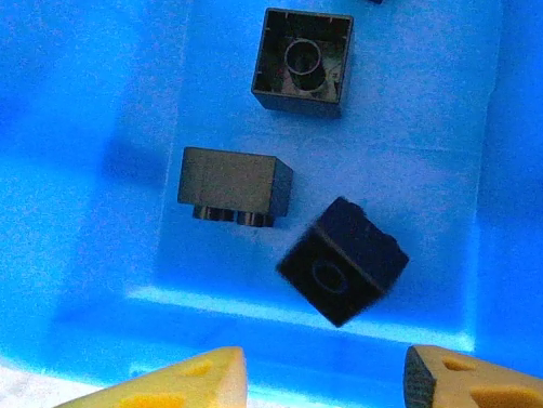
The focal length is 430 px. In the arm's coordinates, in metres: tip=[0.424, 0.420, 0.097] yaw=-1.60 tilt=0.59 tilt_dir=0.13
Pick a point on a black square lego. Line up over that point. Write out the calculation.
Black square lego: at (301, 69)
Spot straight below the gripper: (344, 322)
Gap right in the image ~ -0.014 m
Gap up in the image ~ 0.096 m
Image right, in the arm's axes = (cos(yaw), sin(yaw)) = (cos(-1.60), sin(-1.60)) = (-0.029, -1.000)
Image up, in the arm's axes = (-sin(yaw), cos(yaw)) = (1.000, -0.029)
Move = gap right * image right + gap up * image up = -0.014 * (-0.029, -1.000) + 0.096 * (1.000, -0.029) = (0.096, 0.011) m
New position = tip + move = (0.424, 0.420) + (0.096, 0.011) = (0.520, 0.431) m
Distance to move = sqrt(0.096**2 + 0.011**2) = 0.097 m
Already lined up (within 0.02 m)? 0.097 >= 0.02, so no
